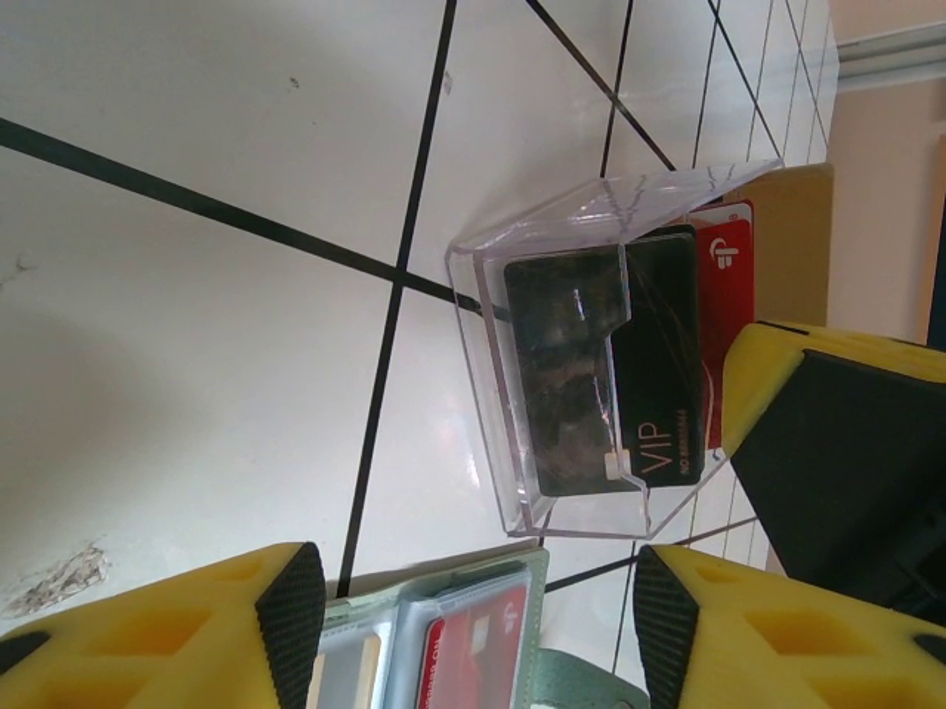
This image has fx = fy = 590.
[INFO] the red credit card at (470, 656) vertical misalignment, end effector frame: down 9 cm
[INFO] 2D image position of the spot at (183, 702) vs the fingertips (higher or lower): lower
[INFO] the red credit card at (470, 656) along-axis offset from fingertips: 5 cm
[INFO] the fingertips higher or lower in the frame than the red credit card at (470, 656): higher
